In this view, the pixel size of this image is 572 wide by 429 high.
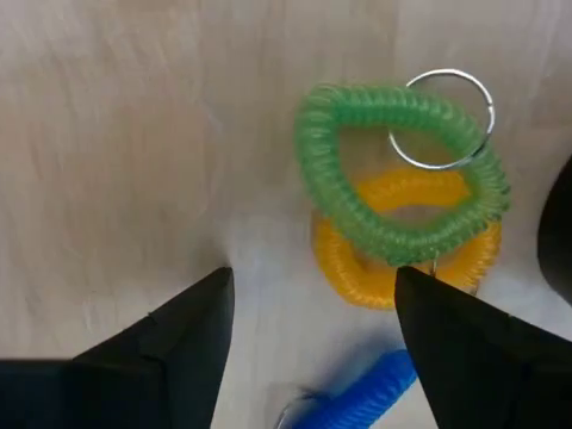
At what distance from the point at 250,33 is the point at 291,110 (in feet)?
0.064

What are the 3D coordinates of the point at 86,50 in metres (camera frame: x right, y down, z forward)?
(-0.042, -0.034, 0.079)

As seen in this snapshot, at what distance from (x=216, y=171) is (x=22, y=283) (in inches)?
2.11

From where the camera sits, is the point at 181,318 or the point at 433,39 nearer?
the point at 181,318

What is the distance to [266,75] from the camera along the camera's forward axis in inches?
3.56

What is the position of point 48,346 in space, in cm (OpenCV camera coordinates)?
(-6.1, 3.4, 9.6)

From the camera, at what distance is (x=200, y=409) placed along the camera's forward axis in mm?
75

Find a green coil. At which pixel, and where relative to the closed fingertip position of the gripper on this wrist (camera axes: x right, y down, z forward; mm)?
[398,167], offset (23, -32, -4)

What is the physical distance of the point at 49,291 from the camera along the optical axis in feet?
0.300

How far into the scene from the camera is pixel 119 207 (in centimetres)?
9.0

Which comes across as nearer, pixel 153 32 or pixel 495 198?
pixel 153 32

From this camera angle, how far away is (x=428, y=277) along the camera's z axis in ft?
0.322

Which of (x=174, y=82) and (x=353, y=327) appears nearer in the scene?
(x=174, y=82)

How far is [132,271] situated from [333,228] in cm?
5.2

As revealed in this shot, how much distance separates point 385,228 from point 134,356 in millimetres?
63

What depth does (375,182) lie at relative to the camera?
10.3cm

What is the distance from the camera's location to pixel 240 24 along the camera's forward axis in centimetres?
8.6

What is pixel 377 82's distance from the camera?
9.7cm
